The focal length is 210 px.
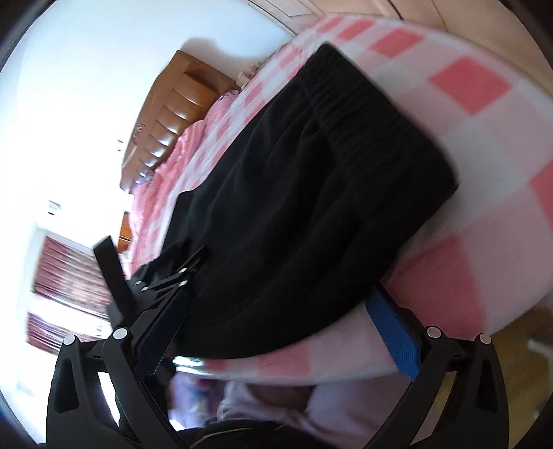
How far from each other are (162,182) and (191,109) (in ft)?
2.110

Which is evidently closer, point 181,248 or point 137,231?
point 181,248

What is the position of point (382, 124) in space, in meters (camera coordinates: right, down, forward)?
(0.059, -0.059, 0.100)

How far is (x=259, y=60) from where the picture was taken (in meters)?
1.309

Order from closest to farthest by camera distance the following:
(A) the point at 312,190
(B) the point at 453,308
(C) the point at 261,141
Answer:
(B) the point at 453,308
(A) the point at 312,190
(C) the point at 261,141

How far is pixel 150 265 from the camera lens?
0.268 meters

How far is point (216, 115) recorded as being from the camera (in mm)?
1180

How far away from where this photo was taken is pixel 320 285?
11.9cm

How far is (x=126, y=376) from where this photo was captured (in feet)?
0.131

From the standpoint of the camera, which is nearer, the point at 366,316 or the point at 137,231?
the point at 366,316

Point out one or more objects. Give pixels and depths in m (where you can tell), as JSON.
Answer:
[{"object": "ribbed waistband", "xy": [363, 114], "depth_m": 0.109}, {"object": "pants", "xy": [311, 193], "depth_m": 0.147}, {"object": "bed", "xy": [484, 145]}]

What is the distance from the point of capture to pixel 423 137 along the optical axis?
3.23 inches

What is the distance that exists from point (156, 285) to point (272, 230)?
154mm

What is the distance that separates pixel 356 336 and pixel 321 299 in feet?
0.101

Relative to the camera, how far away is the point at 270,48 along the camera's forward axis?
3.996 ft

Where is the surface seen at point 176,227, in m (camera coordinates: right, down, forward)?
(-0.192, -0.004, 0.376)

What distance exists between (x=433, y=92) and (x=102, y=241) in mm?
312

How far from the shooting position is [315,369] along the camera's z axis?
0.115 metres
